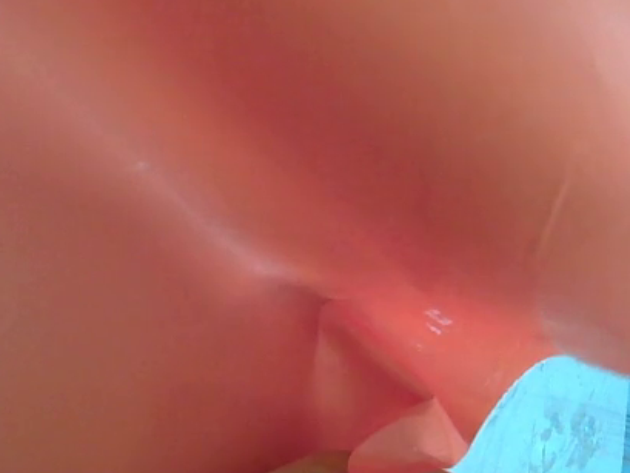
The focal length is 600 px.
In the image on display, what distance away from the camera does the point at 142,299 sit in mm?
76

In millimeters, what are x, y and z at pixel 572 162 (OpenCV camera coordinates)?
(27, -8, 61)

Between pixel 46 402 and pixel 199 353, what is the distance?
0.019 metres

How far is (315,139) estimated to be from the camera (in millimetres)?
71

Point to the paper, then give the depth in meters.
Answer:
(388, 447), 0.080 meters

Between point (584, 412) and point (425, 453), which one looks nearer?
point (425, 453)

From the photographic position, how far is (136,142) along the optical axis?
73mm

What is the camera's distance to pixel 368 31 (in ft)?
0.204

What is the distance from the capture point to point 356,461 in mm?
81

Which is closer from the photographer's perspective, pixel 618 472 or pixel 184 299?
pixel 184 299

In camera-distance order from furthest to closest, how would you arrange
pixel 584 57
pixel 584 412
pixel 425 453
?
pixel 584 412
pixel 425 453
pixel 584 57

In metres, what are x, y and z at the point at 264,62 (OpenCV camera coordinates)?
(-0.006, -0.019, 0.067)

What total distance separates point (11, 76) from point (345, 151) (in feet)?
0.122

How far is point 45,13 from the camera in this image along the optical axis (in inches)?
2.59

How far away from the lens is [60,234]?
0.229ft

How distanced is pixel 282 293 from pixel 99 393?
1.09 inches

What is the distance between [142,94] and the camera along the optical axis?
7.1 centimetres

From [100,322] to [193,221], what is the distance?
0.056 feet
